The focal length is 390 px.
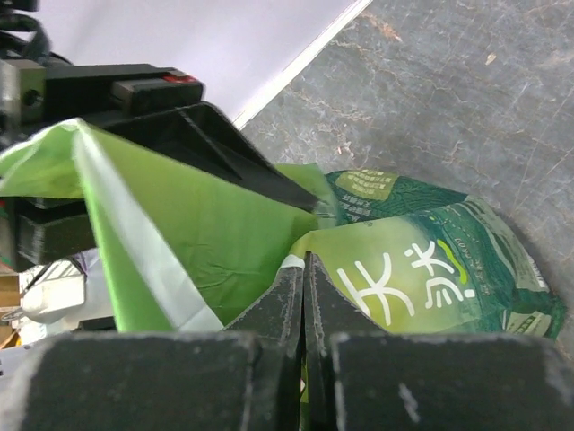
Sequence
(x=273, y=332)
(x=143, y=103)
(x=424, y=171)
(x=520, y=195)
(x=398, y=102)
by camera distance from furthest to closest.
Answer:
(x=398, y=102) > (x=424, y=171) > (x=520, y=195) > (x=143, y=103) > (x=273, y=332)

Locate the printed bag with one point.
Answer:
(432, 269)

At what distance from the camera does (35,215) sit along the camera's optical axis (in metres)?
0.142

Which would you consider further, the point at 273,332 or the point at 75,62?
the point at 75,62

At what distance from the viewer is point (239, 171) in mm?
189

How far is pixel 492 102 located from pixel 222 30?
319mm

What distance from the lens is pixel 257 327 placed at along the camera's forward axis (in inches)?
3.21

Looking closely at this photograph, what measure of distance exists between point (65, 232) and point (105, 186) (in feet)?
0.154

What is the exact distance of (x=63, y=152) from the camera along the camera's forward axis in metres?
0.126

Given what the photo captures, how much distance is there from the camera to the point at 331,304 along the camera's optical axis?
0.093 metres

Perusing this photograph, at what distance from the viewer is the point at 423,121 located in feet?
1.145

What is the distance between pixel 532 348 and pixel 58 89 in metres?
0.167

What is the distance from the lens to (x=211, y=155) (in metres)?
0.189

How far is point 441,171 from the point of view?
0.330 meters

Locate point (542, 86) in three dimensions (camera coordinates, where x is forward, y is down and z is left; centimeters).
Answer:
(28.9, -10.1, -20.0)

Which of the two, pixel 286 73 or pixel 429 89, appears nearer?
pixel 429 89

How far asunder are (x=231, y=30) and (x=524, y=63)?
1.061ft

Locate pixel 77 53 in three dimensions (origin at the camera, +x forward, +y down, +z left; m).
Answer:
(0.443, -0.181, 0.234)
